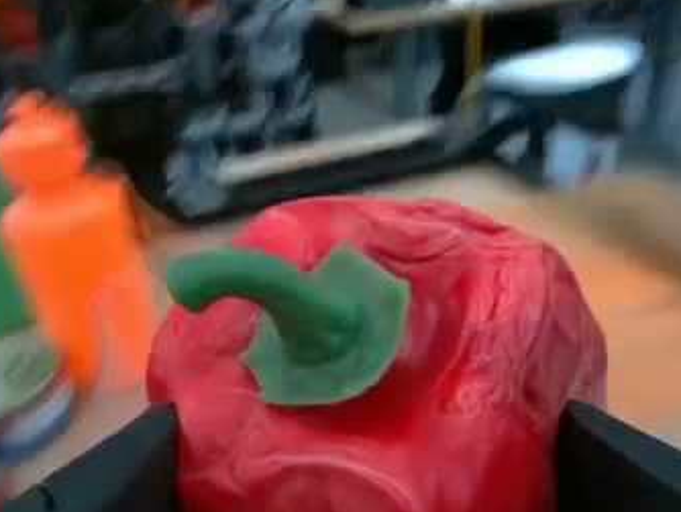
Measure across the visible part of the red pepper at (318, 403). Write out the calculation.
True span ≈ 6.3 cm
Endpoints: (149, 368), (552, 452)
Apparent span = √((552 − 149)² + (452 − 368)²) = 412 px
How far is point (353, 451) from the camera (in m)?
0.089
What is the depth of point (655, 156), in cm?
271.5
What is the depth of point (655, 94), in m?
2.753
